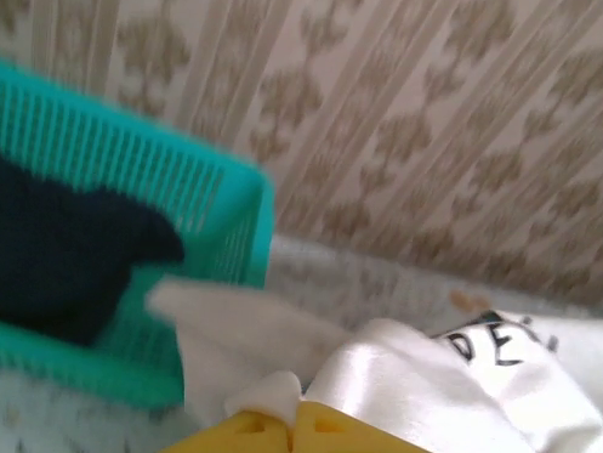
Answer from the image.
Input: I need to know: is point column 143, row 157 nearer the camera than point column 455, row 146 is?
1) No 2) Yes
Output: 2
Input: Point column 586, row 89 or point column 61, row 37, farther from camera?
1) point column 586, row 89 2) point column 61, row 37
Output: 1
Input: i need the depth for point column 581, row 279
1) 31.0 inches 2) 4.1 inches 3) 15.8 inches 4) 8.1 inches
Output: 1
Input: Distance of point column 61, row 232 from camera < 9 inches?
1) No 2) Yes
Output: 1
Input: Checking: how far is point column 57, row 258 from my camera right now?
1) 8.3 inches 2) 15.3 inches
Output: 2
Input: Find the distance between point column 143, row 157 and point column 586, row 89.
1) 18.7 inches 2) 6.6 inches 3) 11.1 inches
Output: 1
